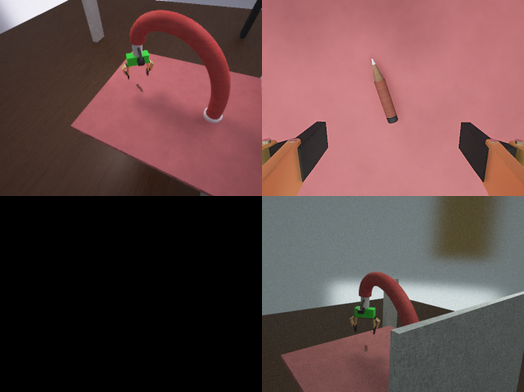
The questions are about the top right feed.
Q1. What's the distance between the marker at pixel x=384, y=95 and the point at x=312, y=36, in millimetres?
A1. Somewhere around 111 mm.

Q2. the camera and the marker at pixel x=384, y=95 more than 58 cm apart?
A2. No

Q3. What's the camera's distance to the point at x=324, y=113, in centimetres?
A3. About 26.3 cm from the camera.

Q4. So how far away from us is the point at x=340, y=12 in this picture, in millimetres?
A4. Around 231 mm.

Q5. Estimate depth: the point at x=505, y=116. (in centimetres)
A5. Estimated at 26.4 cm.

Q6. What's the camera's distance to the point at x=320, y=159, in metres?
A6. Its depth is about 0.282 m.

